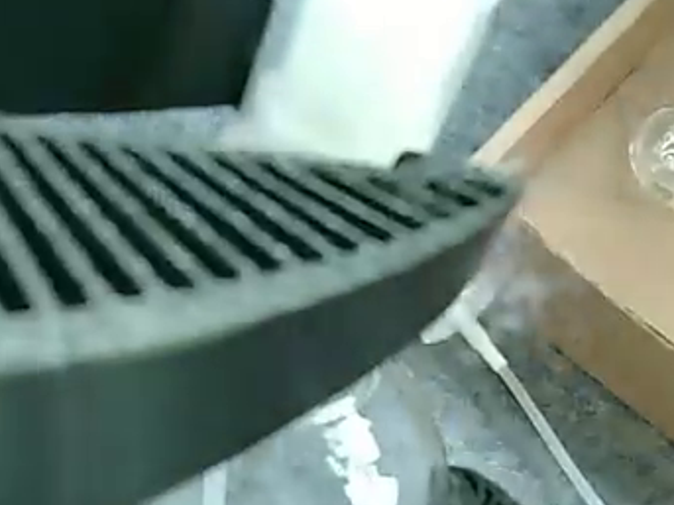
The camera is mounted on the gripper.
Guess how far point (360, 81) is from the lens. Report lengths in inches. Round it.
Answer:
4
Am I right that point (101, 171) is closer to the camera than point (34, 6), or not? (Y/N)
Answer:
Y
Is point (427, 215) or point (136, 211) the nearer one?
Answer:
point (136, 211)
